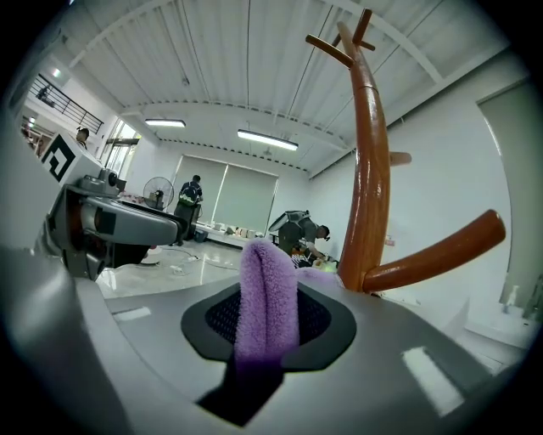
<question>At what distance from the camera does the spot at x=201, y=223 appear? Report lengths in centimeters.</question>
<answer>364.0 centimeters</answer>
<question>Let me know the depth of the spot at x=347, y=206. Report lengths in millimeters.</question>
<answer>2074 millimeters</answer>
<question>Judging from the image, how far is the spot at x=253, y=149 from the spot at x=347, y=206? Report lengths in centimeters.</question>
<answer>276.5 centimeters</answer>
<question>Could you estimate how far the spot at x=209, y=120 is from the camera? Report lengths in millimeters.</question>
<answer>2265 millimeters</answer>
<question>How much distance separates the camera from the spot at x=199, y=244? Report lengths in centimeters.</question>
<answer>304.3 centimeters</answer>
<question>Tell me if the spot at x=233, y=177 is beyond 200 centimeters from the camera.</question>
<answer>Yes</answer>
